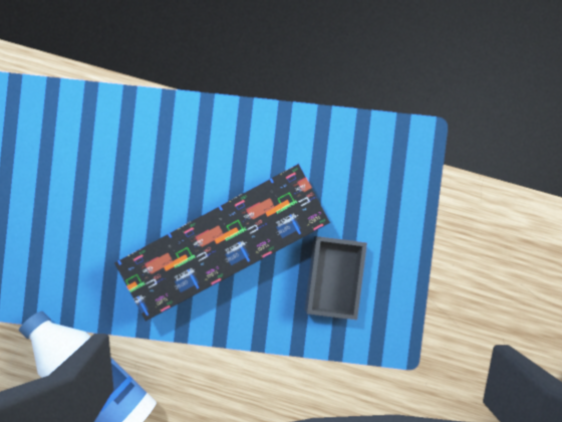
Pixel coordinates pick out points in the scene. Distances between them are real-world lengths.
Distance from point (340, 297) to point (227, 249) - 14.5 cm
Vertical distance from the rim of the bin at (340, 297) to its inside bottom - 1.8 cm
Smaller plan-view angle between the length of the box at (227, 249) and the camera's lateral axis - 28°
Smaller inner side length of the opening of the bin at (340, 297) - 4.7 cm
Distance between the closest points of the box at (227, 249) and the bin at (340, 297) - 0.7 cm
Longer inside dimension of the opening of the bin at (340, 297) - 7.7 cm
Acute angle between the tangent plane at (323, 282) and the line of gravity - 90°
